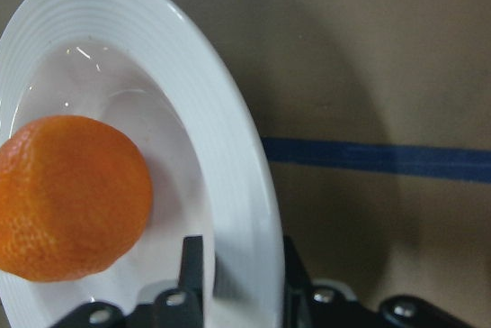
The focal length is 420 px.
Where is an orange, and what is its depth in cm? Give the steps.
Location: (64, 197)
Edges: (63, 115), (63, 279)
Size in pixels = 279 − 115 = 164 px
Real size ≈ 6.2 cm
Distance = focal length × real size ÷ size in pixels = 420 × 6.2 ÷ 164 = 15.9 cm
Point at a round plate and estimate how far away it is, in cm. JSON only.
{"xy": [96, 46], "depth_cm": 16.8}
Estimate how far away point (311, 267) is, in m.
0.16
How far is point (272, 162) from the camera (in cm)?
16.6
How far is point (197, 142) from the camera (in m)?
0.12
